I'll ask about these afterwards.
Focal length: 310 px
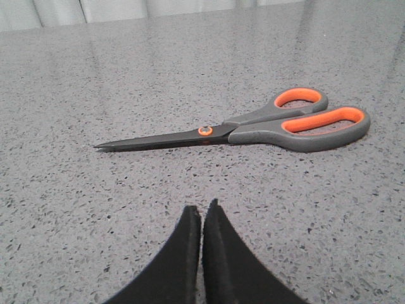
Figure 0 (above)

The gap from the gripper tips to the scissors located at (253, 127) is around 5.1 in.
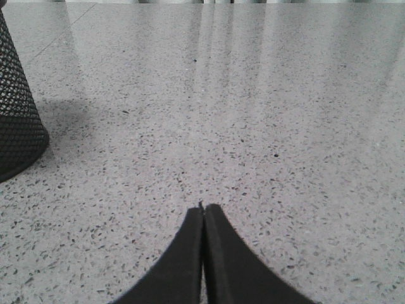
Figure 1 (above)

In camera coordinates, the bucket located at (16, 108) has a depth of 7.4 in.
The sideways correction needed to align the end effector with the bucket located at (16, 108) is 4.5 in left.
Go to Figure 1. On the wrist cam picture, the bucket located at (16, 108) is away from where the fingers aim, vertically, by 1.0 in up.
